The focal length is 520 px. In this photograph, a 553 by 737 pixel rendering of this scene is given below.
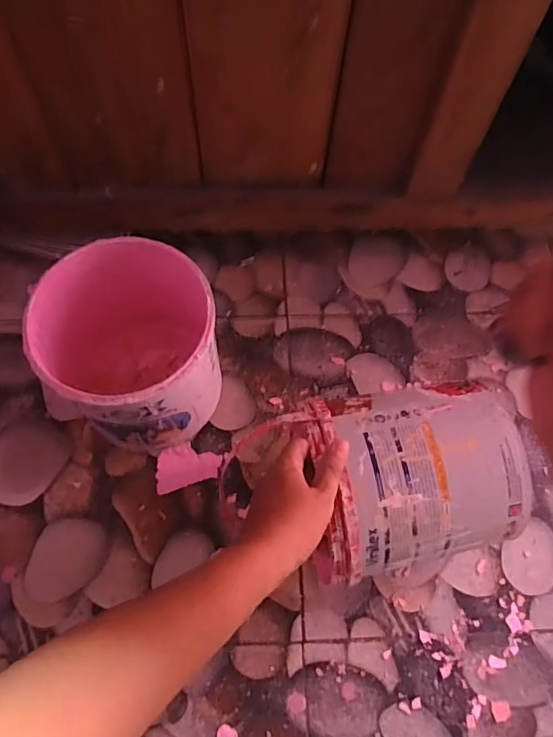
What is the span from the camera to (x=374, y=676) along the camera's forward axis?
551 mm

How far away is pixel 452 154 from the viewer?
1.813 feet

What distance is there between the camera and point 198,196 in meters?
0.610

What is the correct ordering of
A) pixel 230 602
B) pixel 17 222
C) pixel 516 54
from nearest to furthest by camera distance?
pixel 230 602, pixel 516 54, pixel 17 222

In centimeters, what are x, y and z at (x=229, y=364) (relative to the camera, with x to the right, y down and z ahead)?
(-6.2, -0.5, 68.7)

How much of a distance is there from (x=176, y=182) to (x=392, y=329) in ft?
1.114

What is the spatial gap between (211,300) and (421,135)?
0.275 m

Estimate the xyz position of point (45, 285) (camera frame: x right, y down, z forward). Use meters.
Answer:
(-0.230, -0.083, 0.518)

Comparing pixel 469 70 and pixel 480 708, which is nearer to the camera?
pixel 469 70

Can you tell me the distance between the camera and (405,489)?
0.463m

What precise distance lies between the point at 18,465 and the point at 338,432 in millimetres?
396

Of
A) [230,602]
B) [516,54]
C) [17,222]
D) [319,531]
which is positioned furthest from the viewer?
[17,222]

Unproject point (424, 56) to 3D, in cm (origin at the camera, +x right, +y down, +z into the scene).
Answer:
(13.2, -27.7, 46.3)

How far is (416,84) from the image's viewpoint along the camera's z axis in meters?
0.487

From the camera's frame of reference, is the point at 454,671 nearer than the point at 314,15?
No

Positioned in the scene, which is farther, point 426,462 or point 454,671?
point 454,671

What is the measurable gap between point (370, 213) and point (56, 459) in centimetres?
48.3

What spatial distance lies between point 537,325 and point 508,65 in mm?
328

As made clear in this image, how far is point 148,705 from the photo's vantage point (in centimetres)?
26.9

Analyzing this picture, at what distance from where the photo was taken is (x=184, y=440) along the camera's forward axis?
63.9 centimetres

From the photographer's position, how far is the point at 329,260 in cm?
76.1

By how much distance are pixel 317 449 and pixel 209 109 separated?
348 millimetres

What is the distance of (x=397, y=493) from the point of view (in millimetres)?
461
